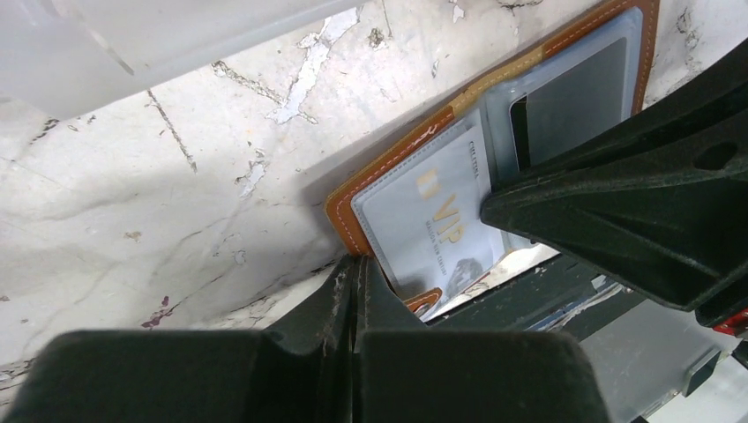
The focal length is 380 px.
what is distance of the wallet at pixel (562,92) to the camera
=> ~153 mm
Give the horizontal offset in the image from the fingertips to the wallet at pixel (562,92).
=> Right 82 mm
